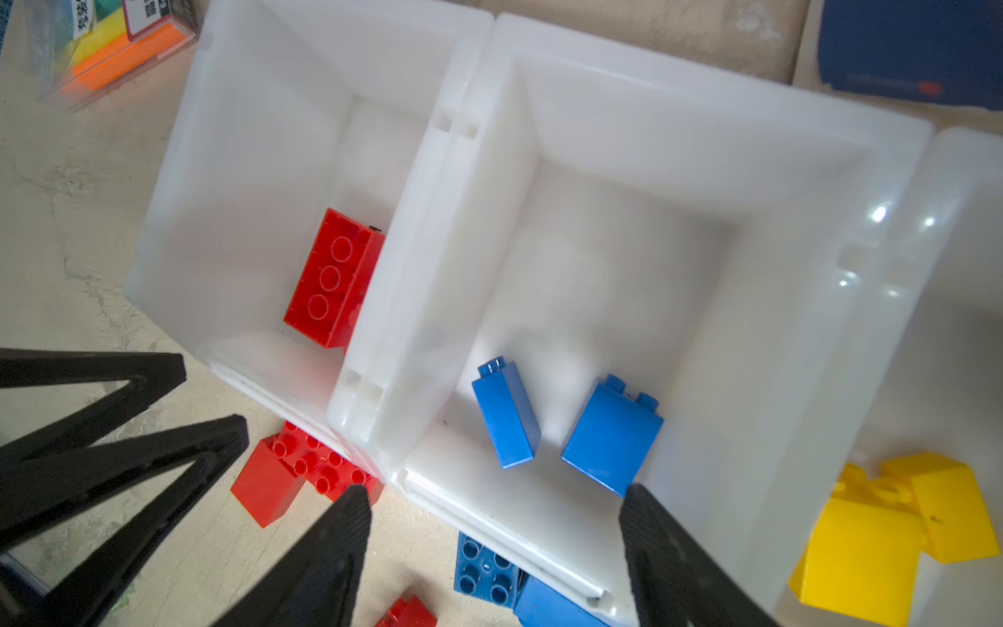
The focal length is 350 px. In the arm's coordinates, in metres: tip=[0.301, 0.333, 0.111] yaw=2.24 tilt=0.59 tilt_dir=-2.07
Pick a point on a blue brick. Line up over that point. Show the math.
Blue brick: at (486, 580)
Where the gripper would land: (528, 440)
Gap right in the image ≈ -0.023 m
Gap up in the image ≈ -0.068 m
Image right, in the arm's axes = (cos(yaw), sin(yaw)) = (cos(2.24), sin(2.24)) = (-0.620, 0.784)
Image up, in the arm's axes = (-sin(yaw), cos(yaw)) = (-0.784, -0.620)
Move = gap right · image right + gap up · image up = -0.023 · (-0.620, 0.784) + (-0.068) · (-0.784, -0.620) = (0.068, 0.024) m
New position = tip + move = (0.301, 0.333) + (0.068, 0.024) = (0.369, 0.357) m
Distance to move = √(0.068² + 0.024²) = 0.072 m
Lined up to begin with (within 0.02 m)? 0.072 ≥ 0.02, so no
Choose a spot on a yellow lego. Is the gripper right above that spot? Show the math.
Yellow lego: at (854, 573)
Where the gripper would land: (528, 440)
Gap right in the image ≈ 0.117 m
Gap up in the image ≈ -0.035 m
Image right, in the arm's axes = (cos(yaw), sin(yaw)) = (cos(2.24), sin(2.24)) = (-0.620, 0.784)
Image up, in the arm's axes = (-sin(yaw), cos(yaw)) = (-0.784, -0.620)
Move = gap right · image right + gap up · image up = 0.117 · (-0.620, 0.784) + (-0.035) · (-0.784, -0.620) = (-0.045, 0.113) m
New position = tip + move = (0.301, 0.333) + (-0.045, 0.113) = (0.256, 0.446) m
Distance to move = √((-0.045)² + 0.113²) = 0.122 m
Lined up (within 0.02 m)? 0.122 ≥ 0.02, so no
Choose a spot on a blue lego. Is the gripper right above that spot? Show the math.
Blue lego: at (618, 427)
Where the gripper would land: (528, 440)
Gap right in the image ≈ 0.039 m
Gap up in the image ≈ 0.005 m
Image right, in the arm's axes = (cos(yaw), sin(yaw)) = (cos(2.24), sin(2.24)) = (-0.620, 0.784)
Image up, in the arm's axes = (-sin(yaw), cos(yaw)) = (-0.784, -0.620)
Move = gap right · image right + gap up · image up = 0.039 · (-0.620, 0.784) + 0.005 · (-0.784, -0.620) = (-0.028, 0.027) m
New position = tip + move = (0.301, 0.333) + (-0.028, 0.027) = (0.273, 0.360) m
Distance to move = √((-0.028)² + 0.027²) = 0.039 m
Lined up (within 0.02 m)? 0.039 ≥ 0.02, so no
